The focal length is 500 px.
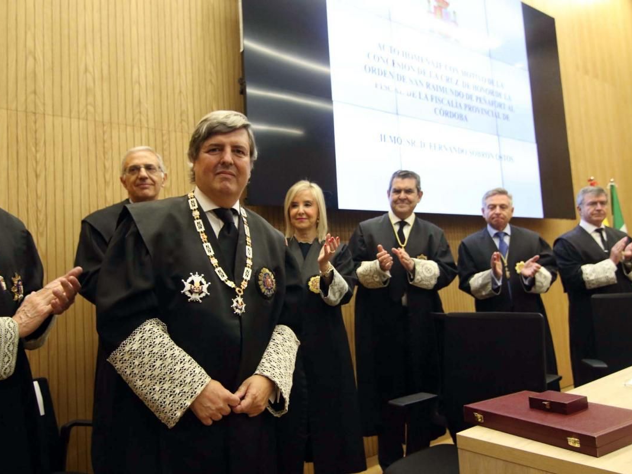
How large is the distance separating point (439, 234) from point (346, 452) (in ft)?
4.62

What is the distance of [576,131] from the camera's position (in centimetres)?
587

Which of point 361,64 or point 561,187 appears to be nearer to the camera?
point 361,64

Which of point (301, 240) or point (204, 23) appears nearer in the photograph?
point (301, 240)

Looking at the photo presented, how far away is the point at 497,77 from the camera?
16.1ft

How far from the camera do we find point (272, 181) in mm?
3095

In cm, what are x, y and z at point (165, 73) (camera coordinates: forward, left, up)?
(293, 88, 96)

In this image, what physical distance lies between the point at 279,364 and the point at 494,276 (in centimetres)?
204

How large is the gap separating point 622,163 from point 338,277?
570 centimetres

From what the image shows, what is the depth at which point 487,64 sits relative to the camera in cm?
483

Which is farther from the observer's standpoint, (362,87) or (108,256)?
(362,87)

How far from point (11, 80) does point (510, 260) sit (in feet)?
10.1

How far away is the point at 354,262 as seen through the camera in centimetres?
300

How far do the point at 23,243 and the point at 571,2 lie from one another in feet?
22.1

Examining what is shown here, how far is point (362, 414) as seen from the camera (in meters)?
2.81

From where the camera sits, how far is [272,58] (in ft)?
10.4

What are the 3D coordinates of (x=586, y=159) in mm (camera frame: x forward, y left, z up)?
(5915, -3173, 915)

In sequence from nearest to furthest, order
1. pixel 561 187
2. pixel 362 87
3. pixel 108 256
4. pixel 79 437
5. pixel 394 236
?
pixel 108 256, pixel 79 437, pixel 394 236, pixel 362 87, pixel 561 187

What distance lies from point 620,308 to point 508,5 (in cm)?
380

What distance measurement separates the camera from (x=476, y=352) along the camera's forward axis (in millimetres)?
2026

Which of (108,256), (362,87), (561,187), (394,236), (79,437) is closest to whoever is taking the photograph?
(108,256)

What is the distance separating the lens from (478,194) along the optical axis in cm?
444

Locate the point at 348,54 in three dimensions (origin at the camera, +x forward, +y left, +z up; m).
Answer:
(3.61, -0.23, 1.32)
